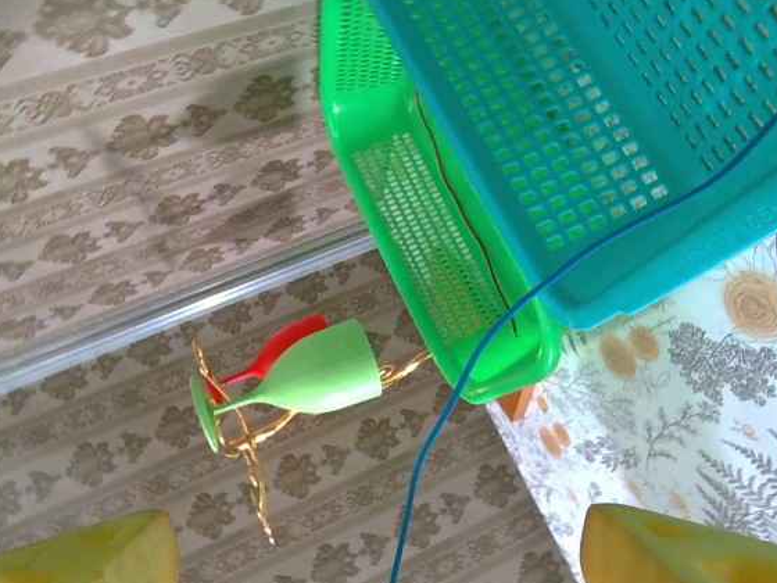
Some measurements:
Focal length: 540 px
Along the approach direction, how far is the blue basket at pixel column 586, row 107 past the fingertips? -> Approximately 11.2 inches
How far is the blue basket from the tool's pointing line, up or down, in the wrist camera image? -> Up: 2.1 inches
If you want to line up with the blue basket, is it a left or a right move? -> Right
